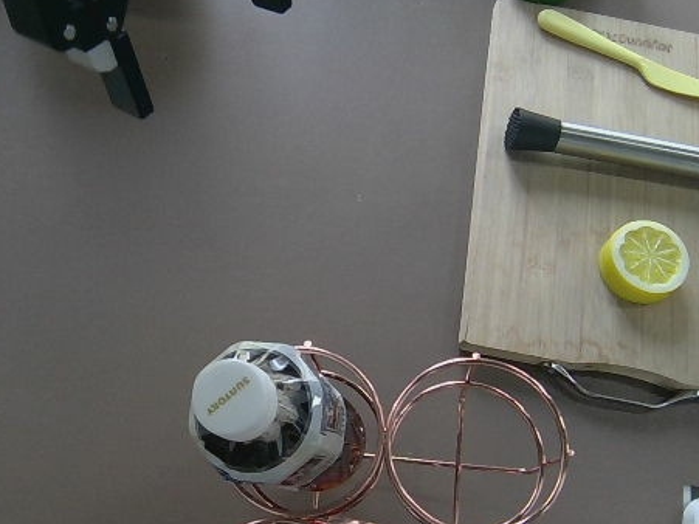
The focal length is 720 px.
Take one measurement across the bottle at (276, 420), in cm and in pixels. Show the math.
Physical span ≈ 6.7 cm
Opposite edges: (272, 484), (283, 344)
Span in the image = √((283 − 272)² + (484 − 344)²) = 140 px
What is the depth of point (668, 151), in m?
0.559
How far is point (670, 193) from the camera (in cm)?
57.1
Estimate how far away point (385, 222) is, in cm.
56.0
